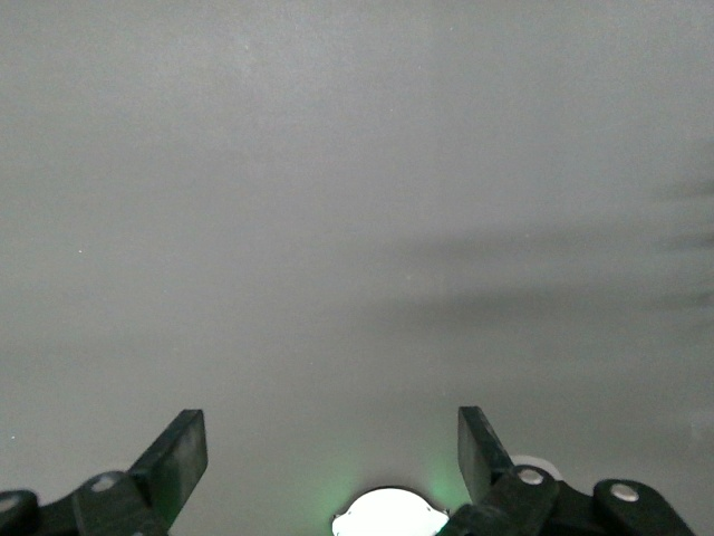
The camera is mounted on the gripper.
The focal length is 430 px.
1. Tell me the distance from the viewpoint to point (653,326).
22.4 in
2. Does the gap between the lens and point (383,432) exceed 14 in?
yes
3. Depth of point (235,297) from the viewer?
22.6 in
4. Say the depth of point (396,478).
25.8 in
5. Estimate how far from the lens point (175,329) is.
23.2 in
6. Please report the distance between the lens and point (443,59).
18.9 in
7. Depth estimate for point (150,96), please.
19.7 in
